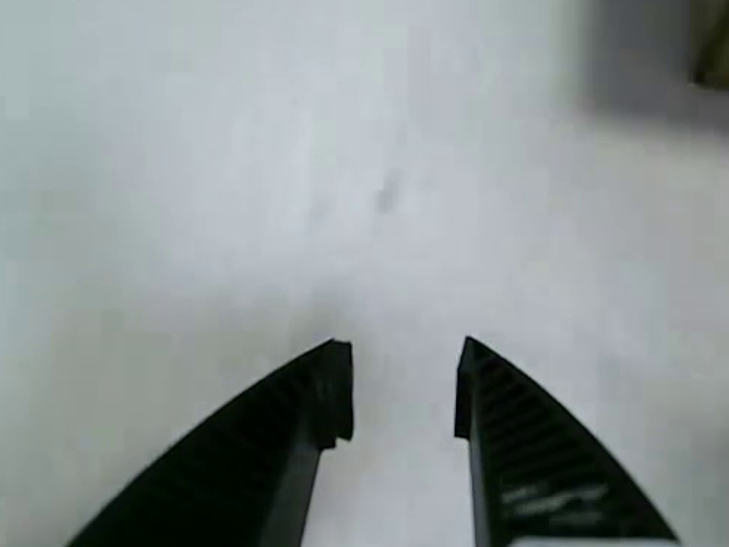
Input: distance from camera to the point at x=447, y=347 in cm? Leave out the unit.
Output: 17.8
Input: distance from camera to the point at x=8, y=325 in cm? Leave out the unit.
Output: 18.9
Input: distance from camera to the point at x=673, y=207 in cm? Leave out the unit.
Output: 19.0
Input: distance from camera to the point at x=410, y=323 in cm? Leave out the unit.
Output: 18.1
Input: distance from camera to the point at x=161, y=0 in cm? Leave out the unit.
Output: 23.6
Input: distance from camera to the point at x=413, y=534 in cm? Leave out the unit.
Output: 16.0
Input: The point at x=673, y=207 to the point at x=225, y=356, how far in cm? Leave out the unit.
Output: 13.4
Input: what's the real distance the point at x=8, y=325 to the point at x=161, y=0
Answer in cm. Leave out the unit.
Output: 12.3
